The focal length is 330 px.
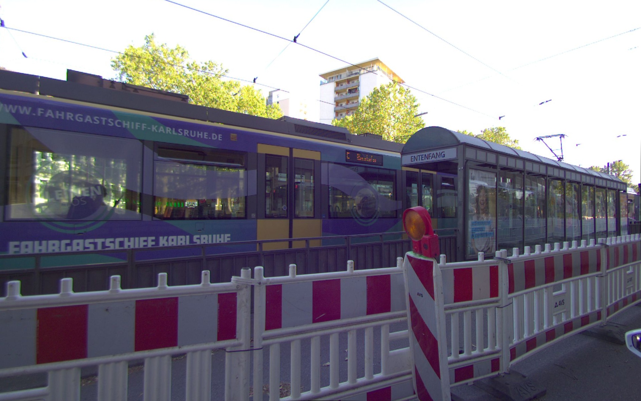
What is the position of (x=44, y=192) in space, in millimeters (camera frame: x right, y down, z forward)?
(-3898, -136, 4605)

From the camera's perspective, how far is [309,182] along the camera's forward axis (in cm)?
724

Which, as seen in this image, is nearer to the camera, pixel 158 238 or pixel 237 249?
pixel 158 238

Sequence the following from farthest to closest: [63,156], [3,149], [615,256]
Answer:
[3,149] → [63,156] → [615,256]

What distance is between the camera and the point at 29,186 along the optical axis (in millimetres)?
4529

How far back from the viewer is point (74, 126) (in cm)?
482

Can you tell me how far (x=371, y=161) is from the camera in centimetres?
833

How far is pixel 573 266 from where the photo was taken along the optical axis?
3.65 meters

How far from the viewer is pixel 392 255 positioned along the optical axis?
5.57 metres

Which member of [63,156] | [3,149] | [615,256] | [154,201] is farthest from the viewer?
[3,149]

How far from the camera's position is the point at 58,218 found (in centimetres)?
466

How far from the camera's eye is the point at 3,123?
14.3 ft

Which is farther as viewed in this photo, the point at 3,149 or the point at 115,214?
the point at 3,149

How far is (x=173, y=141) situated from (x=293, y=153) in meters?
2.35

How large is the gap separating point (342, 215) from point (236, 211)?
8.50ft

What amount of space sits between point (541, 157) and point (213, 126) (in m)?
9.13

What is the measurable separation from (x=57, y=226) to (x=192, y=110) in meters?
2.74

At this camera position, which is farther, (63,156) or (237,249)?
(237,249)

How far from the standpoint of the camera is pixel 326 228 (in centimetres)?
746

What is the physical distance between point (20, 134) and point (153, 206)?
1887 millimetres

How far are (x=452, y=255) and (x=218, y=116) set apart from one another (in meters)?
5.26

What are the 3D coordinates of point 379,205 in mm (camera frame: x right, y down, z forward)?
(1459, 57, 8445)

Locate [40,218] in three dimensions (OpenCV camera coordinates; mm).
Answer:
(-3934, 208, 4584)
